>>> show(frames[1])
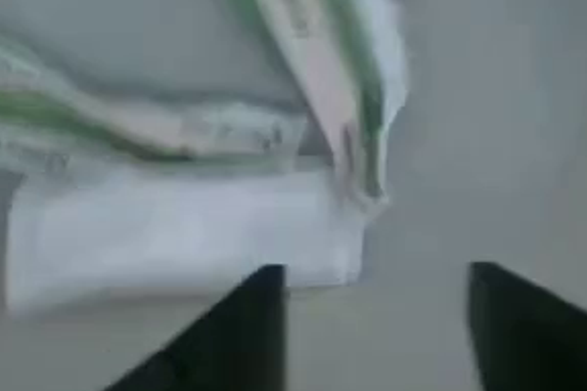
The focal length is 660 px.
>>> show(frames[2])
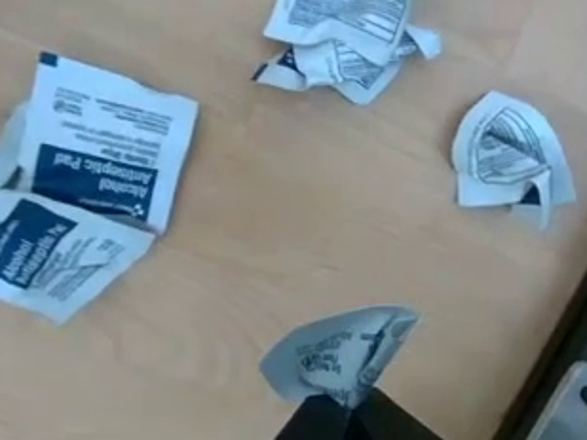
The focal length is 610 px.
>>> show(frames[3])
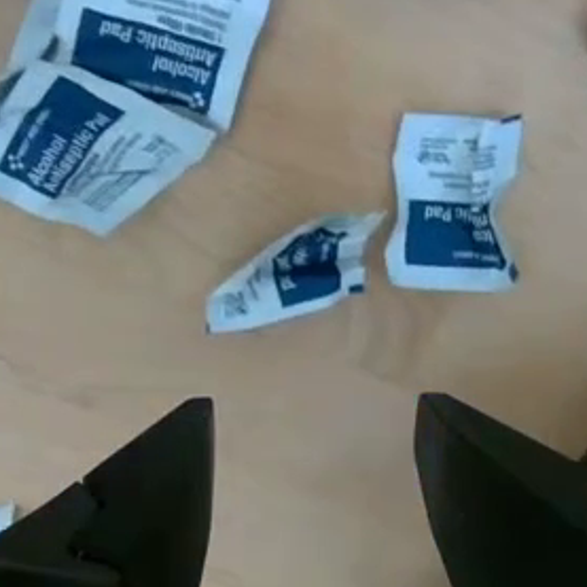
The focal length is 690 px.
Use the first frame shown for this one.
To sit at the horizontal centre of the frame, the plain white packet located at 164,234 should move right.
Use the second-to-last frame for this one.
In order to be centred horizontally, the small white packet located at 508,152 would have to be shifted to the left.
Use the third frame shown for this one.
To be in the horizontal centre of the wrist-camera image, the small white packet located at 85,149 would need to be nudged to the right.
